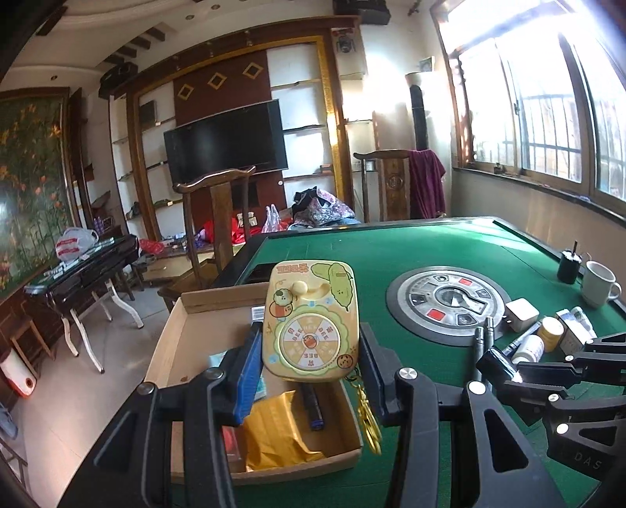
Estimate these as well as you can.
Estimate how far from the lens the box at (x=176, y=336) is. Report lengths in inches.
Around 12.0 in
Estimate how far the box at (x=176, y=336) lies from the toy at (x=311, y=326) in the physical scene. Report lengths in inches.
Around 11.5 in
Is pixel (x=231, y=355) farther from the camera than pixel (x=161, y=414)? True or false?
True
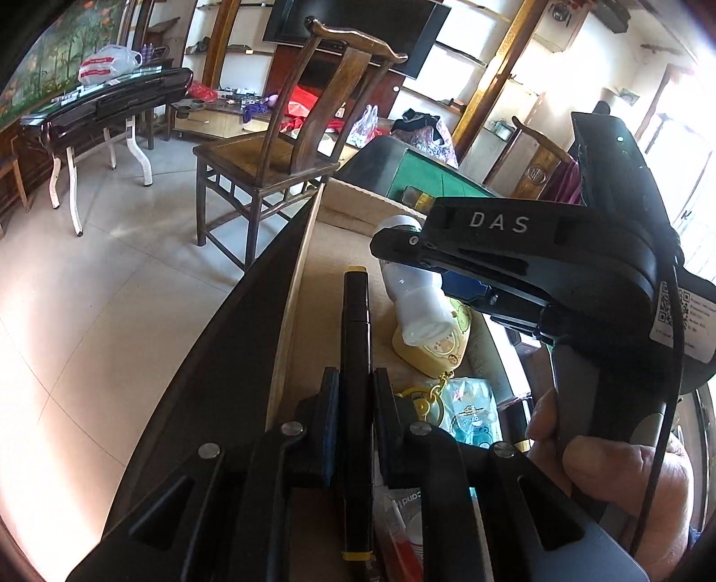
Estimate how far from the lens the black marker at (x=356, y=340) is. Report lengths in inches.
Around 5.0 in
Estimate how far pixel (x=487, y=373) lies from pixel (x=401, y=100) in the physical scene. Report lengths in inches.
Around 84.6 in
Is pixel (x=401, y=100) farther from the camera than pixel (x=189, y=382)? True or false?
True
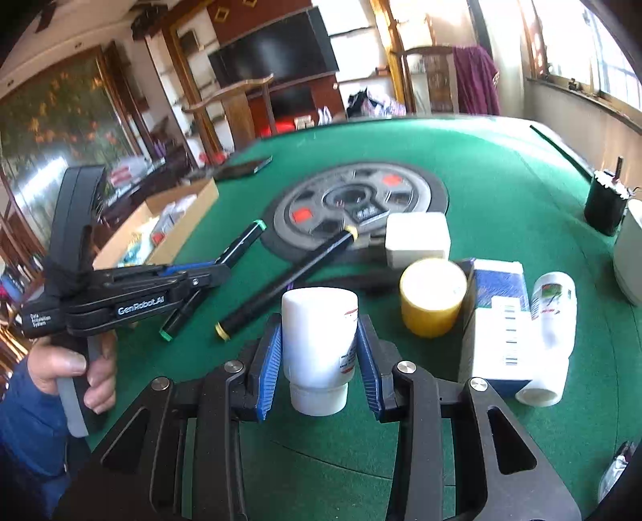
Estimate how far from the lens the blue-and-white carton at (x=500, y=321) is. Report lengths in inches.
Around 3.8 in
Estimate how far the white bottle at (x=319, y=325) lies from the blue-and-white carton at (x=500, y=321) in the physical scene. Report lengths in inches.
Around 3.6 in
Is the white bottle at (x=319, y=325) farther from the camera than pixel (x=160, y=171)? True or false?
False
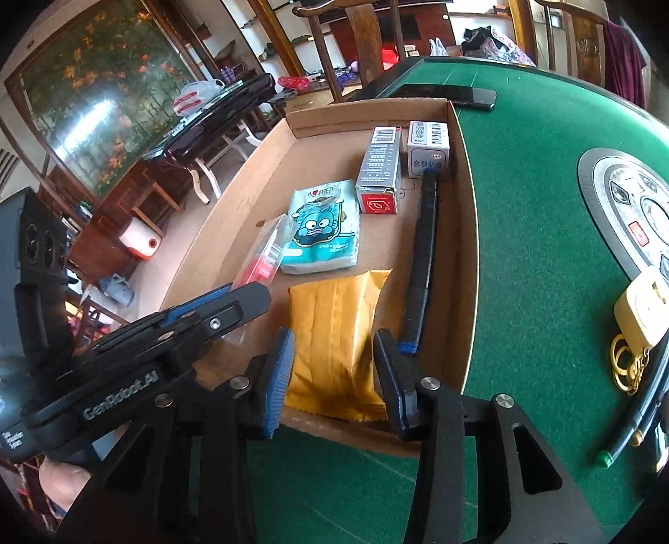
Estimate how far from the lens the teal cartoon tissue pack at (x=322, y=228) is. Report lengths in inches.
Around 6.7 in
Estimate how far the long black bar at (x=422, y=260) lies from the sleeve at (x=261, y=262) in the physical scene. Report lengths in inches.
Around 3.8 in
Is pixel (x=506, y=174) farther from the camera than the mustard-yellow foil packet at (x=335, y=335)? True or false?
True
